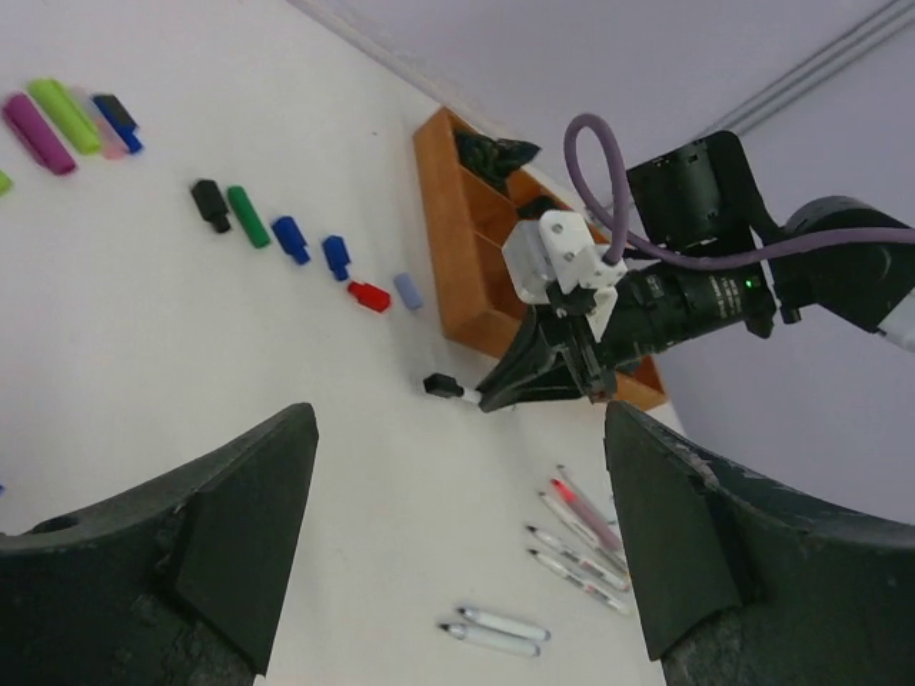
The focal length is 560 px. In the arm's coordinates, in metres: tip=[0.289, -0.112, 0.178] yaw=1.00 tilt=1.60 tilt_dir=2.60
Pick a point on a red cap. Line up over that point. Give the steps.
Red cap: at (369, 296)
Spot straight below the gripper: (185, 576)
Gap right in the picture ≈ 0.063 m
Gap up in the picture ≈ 0.211 m
Picture right, in the arm's axes = (cos(yaw), sin(yaw)) = (cos(1.00), sin(1.00)) = (0.540, 0.841)
Picture up, in the arm's axes = (-sin(yaw), cos(yaw)) = (-0.841, 0.540)
Move = gap right × picture right + gap up × picture up = 0.063 × (0.540, 0.841) + 0.211 × (-0.841, 0.540) = (-0.143, 0.167) m
Target = tip + move = (0.289, -0.112) + (-0.143, 0.167) = (0.146, 0.055) m
Length of the move = √((-0.143)² + 0.167²) = 0.220 m
Lined up to begin with (within 0.02 m)? 0.220 ≥ 0.02, so no
